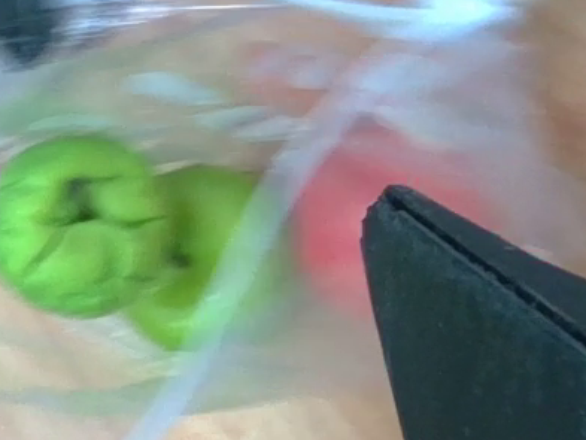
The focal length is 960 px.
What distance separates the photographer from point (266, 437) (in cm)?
44.9

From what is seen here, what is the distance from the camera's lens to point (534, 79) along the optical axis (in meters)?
0.433

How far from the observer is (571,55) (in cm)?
43.1

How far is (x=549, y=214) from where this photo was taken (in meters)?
0.431

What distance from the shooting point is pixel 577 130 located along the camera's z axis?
43.0cm

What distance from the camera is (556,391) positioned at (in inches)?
3.82

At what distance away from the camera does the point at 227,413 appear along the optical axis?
0.452 meters
